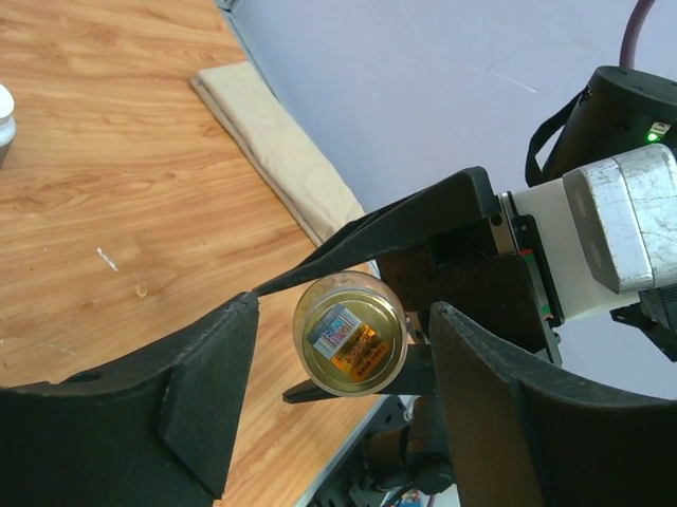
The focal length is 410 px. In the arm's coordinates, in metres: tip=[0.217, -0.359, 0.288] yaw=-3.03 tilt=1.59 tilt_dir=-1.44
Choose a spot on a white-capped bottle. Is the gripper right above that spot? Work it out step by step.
White-capped bottle: pixel (7, 127)
Going straight down, the gripper lands at: (342, 308)
Offset right in the image ≈ -0.154 m
Offset up in the image ≈ 0.174 m
Image right, in the arm's axes = (cos(yaw), sin(yaw)) = (cos(-3.03), sin(-3.03)) = (-0.994, -0.111)
Image up, in the arm's axes = (-sin(yaw), cos(yaw)) = (0.111, -0.994)
Move = offset right * image right + offset up * image up = -0.154 * (-0.994, -0.111) + 0.174 * (0.111, -0.994) = (0.172, -0.156) m
Target = tip + move = (0.217, -0.359) + (0.172, -0.156) = (0.389, -0.515) m
Distance to move = sqrt(0.172^2 + (-0.156)^2) = 0.232 m
Lined up (within 0.02 m)? 0.232 >= 0.02, so no
